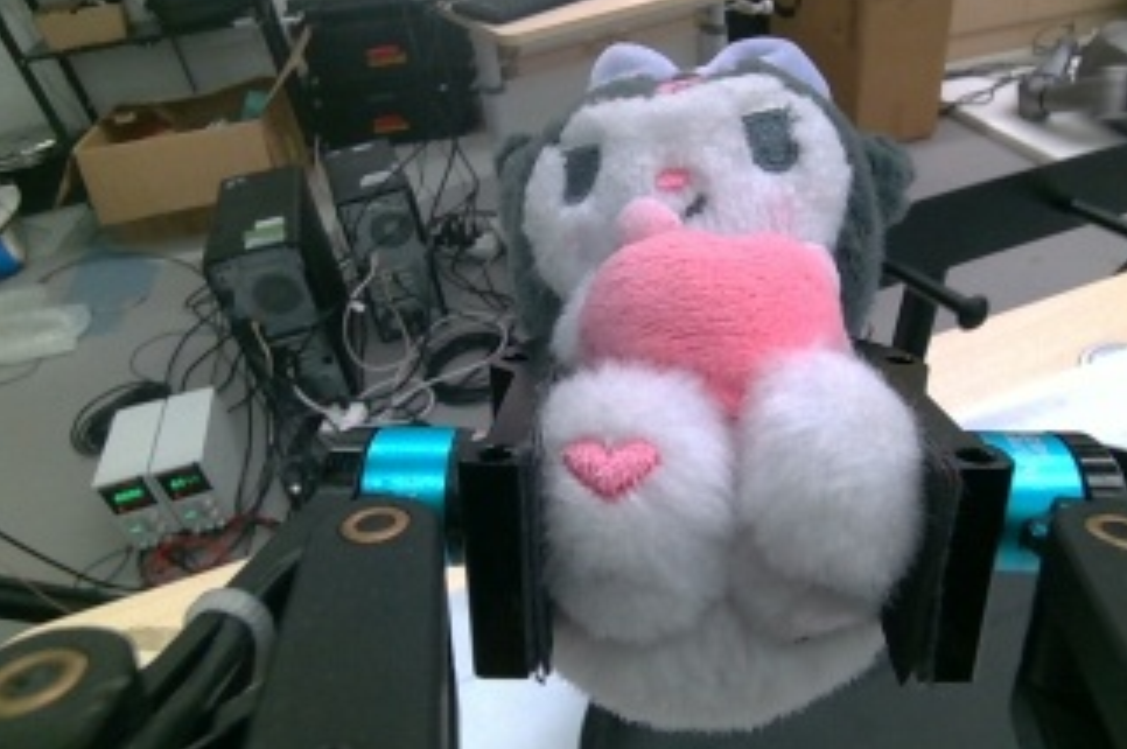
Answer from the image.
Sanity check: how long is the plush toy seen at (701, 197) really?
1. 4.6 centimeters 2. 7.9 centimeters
2.
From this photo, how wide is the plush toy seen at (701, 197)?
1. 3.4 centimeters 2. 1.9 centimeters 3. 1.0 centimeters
1.
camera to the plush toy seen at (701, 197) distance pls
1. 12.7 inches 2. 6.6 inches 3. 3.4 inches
3.
